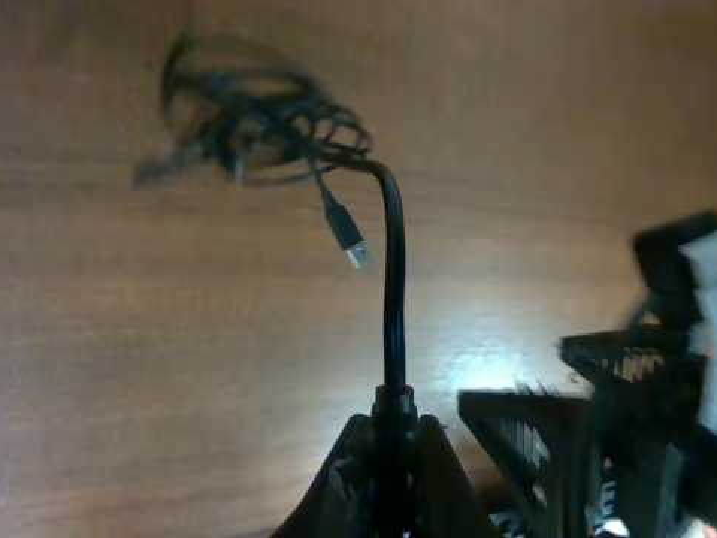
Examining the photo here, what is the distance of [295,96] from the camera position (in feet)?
1.363

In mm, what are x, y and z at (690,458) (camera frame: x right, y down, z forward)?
(127, 73, 173)

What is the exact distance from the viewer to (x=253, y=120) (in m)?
0.408

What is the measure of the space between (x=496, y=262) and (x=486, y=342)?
89mm

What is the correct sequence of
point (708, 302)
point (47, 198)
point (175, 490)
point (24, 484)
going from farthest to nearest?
point (175, 490) → point (24, 484) → point (47, 198) → point (708, 302)

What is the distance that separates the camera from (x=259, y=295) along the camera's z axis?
0.432 m

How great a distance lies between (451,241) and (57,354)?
0.350m

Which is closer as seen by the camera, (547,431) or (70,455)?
(547,431)

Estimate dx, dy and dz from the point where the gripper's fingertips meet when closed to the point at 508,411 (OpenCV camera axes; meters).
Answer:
(0.057, 0.028, 0.109)

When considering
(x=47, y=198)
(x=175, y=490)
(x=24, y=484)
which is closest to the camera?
(x=47, y=198)

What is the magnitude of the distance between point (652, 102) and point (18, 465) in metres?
0.720

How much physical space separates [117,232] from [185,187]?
0.200 ft

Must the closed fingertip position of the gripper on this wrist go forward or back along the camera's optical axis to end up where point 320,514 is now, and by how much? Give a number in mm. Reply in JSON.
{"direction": "back", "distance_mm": 35}

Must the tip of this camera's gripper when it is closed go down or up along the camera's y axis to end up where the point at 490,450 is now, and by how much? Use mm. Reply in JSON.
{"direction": "down", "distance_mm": 51}

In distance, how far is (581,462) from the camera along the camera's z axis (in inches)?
6.72

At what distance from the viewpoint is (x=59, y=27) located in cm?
35.8

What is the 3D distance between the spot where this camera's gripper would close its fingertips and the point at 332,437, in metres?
0.404

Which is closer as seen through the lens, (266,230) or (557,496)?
(557,496)

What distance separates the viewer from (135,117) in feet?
1.250

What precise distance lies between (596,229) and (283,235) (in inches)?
14.39

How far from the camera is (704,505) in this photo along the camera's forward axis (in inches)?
6.76

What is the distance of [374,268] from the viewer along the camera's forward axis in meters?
0.463

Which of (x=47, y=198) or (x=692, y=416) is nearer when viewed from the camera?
(x=692, y=416)

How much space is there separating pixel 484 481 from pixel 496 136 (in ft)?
1.271

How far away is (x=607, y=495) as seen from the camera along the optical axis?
18.0 cm

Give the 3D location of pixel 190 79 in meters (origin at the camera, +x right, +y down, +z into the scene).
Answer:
(-0.129, -0.147, 0.389)

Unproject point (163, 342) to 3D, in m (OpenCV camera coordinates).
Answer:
(-0.158, 0.061, 0.413)
